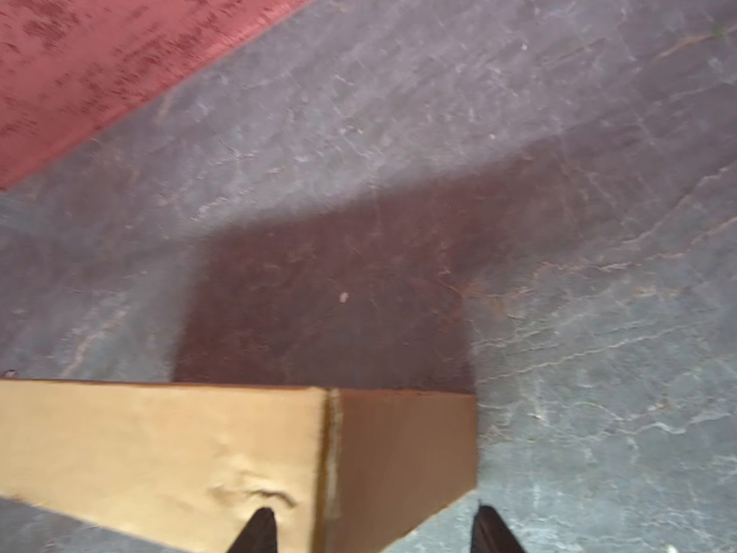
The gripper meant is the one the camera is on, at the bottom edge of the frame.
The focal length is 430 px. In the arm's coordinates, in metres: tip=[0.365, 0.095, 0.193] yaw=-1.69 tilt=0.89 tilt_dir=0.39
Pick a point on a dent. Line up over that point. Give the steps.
Dent: pixel (260, 492)
Where the gripper would land: (524, 464)
Error right in the image ≈ -0.046 m
Error up in the image ≈ 0.003 m
Image right, in the arm's axes = (cos(yaw), sin(yaw)) = (cos(-1.69), sin(-1.69)) = (-0.119, -0.993)
Image up, in the arm's axes = (-sin(yaw), cos(yaw)) = (0.993, -0.119)
Move = error right * image right + error up * image up = -0.046 * (-0.119, -0.993) + 0.003 * (0.993, -0.119) = (0.008, 0.045) m
New position = tip + move = (0.365, 0.095) + (0.008, 0.045) = (0.373, 0.140) m
Length of the move = sqrt(0.008^2 + 0.045^2) = 0.046 m
Already lined up (within 0.02 m)? 0.046 >= 0.02, so no
